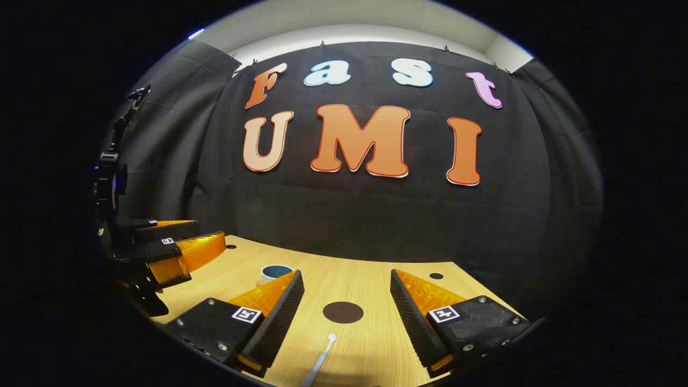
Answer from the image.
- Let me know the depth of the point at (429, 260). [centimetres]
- 60 cm
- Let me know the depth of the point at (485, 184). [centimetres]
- 50 cm
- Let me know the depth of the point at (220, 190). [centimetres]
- 75 cm
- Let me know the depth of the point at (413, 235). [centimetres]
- 60 cm
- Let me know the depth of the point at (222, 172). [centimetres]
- 75 cm
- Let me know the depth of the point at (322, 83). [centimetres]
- 61 cm
